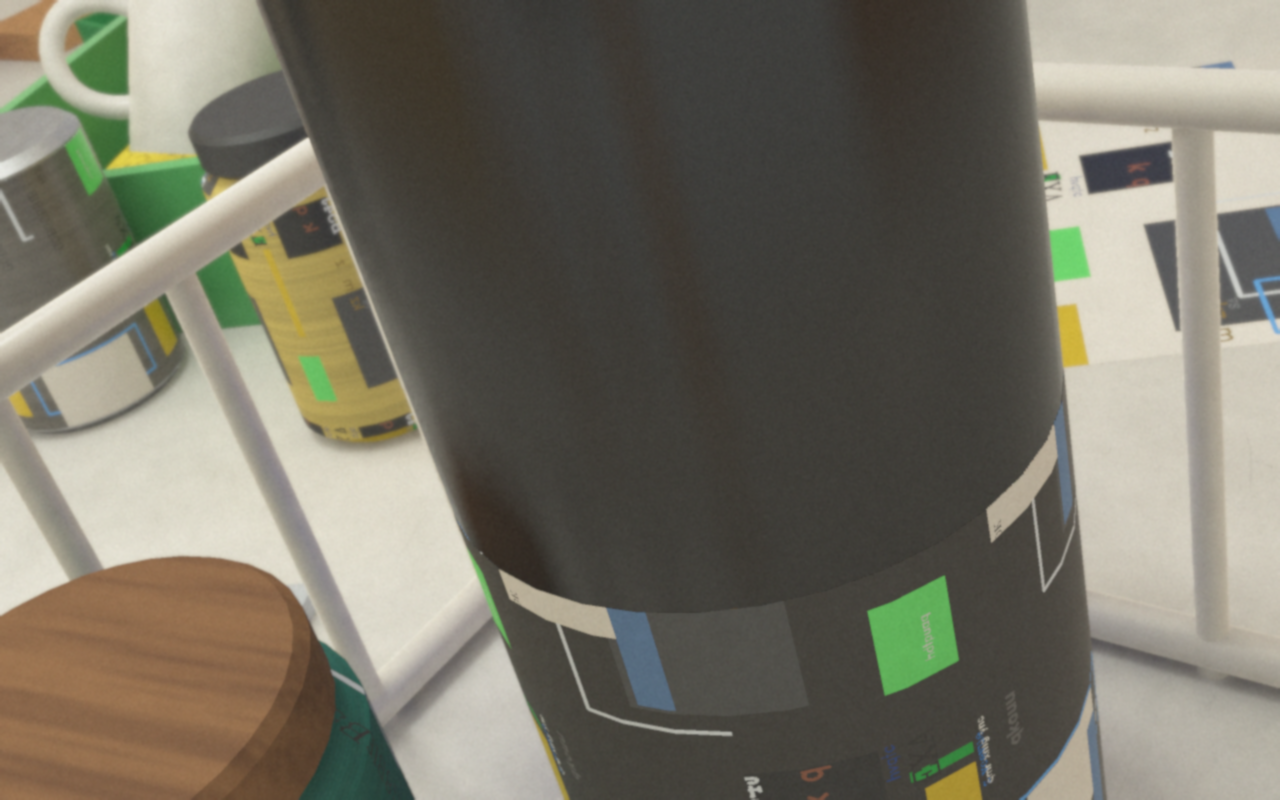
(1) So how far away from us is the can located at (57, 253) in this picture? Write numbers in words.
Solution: five hundred fifty-two millimetres
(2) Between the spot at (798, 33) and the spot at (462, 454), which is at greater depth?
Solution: the spot at (462, 454)
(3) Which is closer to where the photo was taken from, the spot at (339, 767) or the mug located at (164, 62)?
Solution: the spot at (339, 767)
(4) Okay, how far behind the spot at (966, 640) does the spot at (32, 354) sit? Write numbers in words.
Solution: one hundred thirteen millimetres
